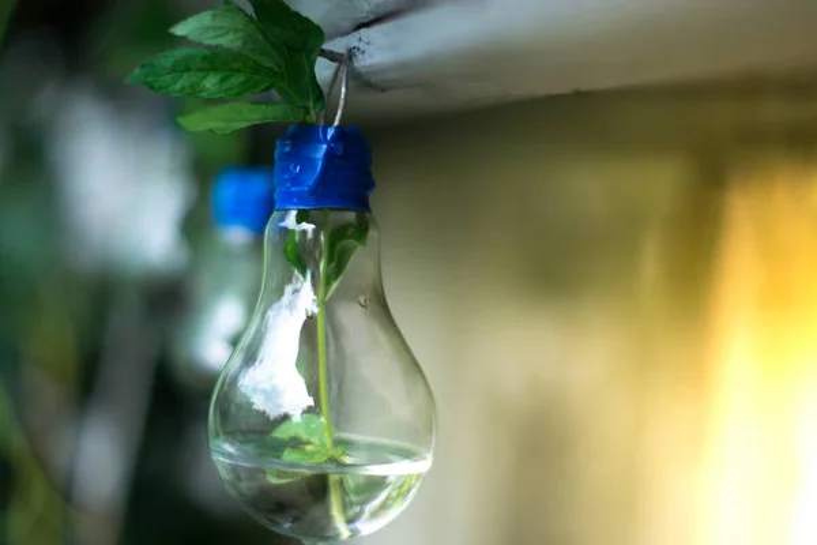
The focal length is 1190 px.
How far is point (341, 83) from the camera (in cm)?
36.4
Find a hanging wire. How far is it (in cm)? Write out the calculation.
Location: (343, 87)
Endpoints: (332, 126), (347, 49)
Size in pixels = √((347 − 332)² + (126 − 49)²) = 78 px
True size ≈ 2.4 cm
Distance from the camera = focal length × true size ÷ size in pixels = 1190 × 2.4 ÷ 78 = 36.6 cm
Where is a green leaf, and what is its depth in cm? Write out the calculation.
Location: (204, 74)
Endpoints: (134, 72), (279, 76)
Size in pixels = √((279 − 134)² + (76 − 72)²) = 145 px
True size ≈ 3.8 cm
Distance from the camera = focal length × true size ÷ size in pixels = 1190 × 3.8 ÷ 145 = 31.2 cm
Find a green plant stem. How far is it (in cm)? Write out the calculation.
Location: (326, 378)
Endpoints: (323, 211), (345, 538)
Size in pixels = √((345 − 323)² + (538 − 211)²) = 328 px
True size ≈ 8.5 cm
Distance from the camera = focal length × true size ÷ size in pixels = 1190 × 8.5 ÷ 328 = 30.8 cm
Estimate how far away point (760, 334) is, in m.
0.306
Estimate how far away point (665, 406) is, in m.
0.316
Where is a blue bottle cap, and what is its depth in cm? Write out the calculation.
Location: (323, 169)
Endpoints: (275, 168), (371, 170)
Size in pixels = √((371 − 275)² + (170 − 168)²) = 96 px
True size ≈ 2.5 cm
Distance from the camera = focal length × true size ÷ size in pixels = 1190 × 2.5 ÷ 96 = 31.0 cm
